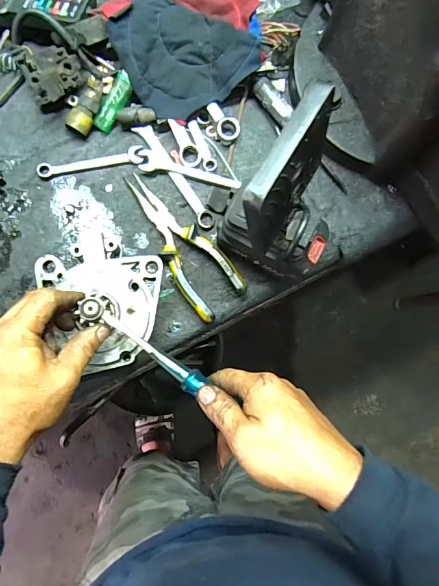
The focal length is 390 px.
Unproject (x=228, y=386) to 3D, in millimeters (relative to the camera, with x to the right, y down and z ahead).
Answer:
(8, 81, 338)

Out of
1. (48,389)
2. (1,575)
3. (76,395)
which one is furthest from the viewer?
(1,575)

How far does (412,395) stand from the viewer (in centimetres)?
129.7

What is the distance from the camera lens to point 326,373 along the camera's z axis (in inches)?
51.33

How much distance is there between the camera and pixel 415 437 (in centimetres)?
130.2

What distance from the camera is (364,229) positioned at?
1.614 ft

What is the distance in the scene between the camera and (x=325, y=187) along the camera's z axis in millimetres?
495

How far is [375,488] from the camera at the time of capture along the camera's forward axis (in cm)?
27.3

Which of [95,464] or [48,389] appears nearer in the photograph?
[48,389]

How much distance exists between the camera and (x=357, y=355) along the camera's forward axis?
1.30 meters

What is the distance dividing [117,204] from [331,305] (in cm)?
97.0

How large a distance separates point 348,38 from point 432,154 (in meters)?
0.16

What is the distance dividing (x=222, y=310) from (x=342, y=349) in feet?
3.09

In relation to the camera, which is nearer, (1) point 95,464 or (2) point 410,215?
(2) point 410,215

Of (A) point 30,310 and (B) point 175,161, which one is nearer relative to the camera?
(A) point 30,310

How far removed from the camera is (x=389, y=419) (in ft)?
4.21

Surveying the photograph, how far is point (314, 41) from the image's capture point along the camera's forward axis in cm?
48.1

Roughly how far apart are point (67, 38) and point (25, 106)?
0.319 feet

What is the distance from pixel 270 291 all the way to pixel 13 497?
3.835 ft

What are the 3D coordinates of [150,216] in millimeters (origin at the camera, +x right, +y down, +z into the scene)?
(-83, -92, 471)

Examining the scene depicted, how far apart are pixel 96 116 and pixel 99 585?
52.8 cm

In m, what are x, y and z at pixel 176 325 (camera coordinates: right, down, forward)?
(-0.051, 0.039, 0.470)

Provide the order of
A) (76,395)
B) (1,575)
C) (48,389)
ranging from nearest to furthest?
1. (48,389)
2. (76,395)
3. (1,575)
